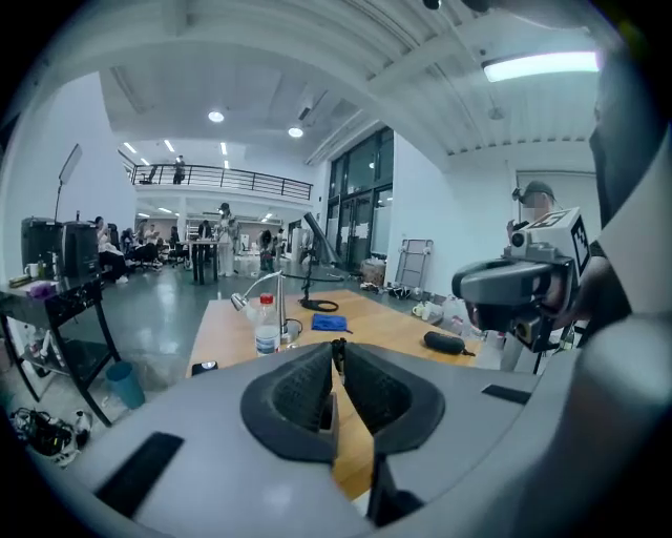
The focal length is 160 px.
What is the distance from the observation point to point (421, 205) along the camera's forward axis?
271.4cm

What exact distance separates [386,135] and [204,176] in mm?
5663

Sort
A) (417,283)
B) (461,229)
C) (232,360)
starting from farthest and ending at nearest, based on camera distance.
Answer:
1. (417,283)
2. (461,229)
3. (232,360)

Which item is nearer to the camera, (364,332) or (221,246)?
(364,332)

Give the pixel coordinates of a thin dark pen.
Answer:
(337, 346)

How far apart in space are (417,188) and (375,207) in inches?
59.00

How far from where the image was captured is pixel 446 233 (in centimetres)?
235.4

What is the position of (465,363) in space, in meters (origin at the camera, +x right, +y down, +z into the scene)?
(0.462, 0.343, 0.422)

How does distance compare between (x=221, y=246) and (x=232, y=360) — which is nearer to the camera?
(x=232, y=360)

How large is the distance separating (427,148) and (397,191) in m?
1.312

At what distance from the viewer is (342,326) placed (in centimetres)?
67.7

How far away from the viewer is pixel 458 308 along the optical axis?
211.0 cm

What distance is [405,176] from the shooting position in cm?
294.5

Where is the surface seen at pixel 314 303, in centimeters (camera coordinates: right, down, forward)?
(-12.7, 20.6, 89.2)

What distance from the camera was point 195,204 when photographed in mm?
3808

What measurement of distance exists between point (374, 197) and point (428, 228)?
202.9cm

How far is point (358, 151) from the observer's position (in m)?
4.518

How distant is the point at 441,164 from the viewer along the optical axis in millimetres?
2127
